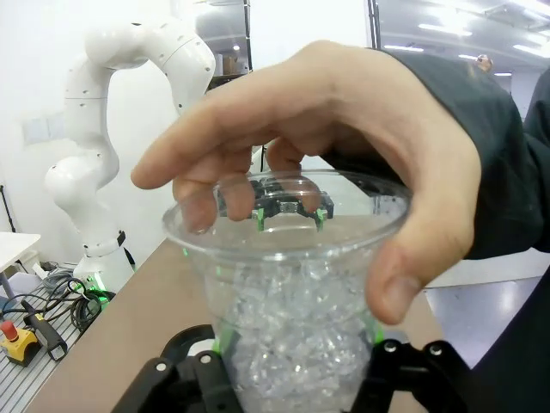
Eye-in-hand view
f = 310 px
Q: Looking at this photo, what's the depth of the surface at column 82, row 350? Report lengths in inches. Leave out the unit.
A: 15.6
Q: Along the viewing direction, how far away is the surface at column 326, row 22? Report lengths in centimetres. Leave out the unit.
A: 186.6
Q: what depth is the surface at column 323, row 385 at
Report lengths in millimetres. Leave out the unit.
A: 89
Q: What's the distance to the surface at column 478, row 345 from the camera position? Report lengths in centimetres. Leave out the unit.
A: 137.1
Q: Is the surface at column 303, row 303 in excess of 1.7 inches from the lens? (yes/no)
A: Yes
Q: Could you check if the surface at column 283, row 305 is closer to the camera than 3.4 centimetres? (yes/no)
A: No
